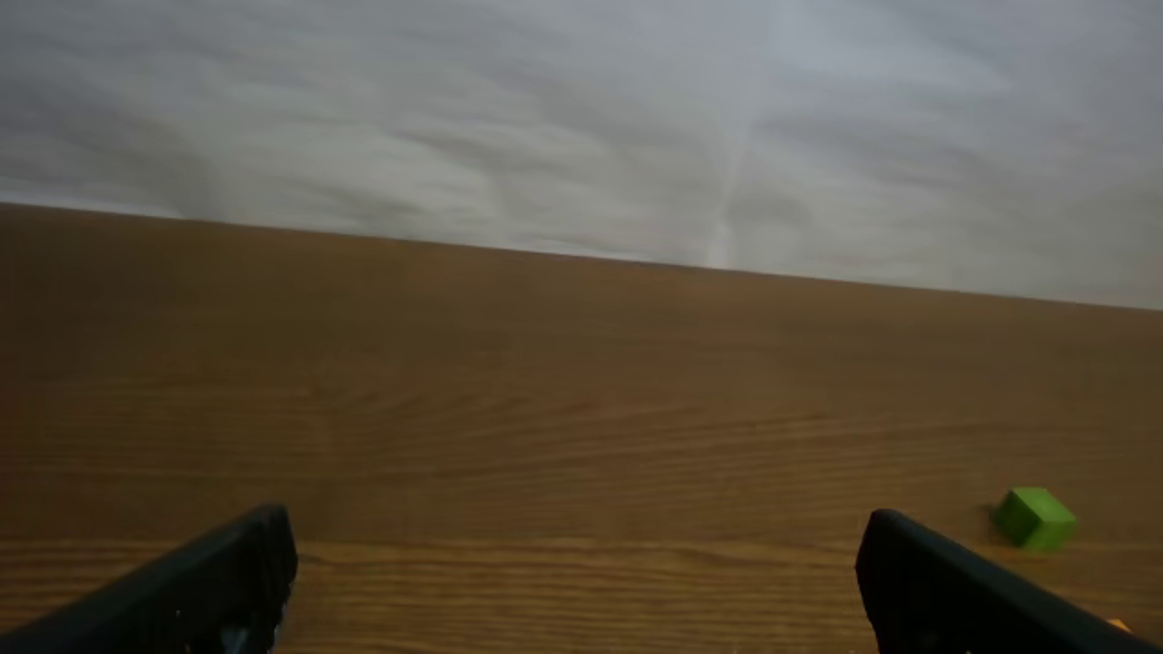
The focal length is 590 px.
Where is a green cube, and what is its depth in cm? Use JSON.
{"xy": [1036, 518], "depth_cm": 35.3}
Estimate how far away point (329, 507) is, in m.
0.308
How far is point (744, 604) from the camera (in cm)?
29.6
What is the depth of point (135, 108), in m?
0.526
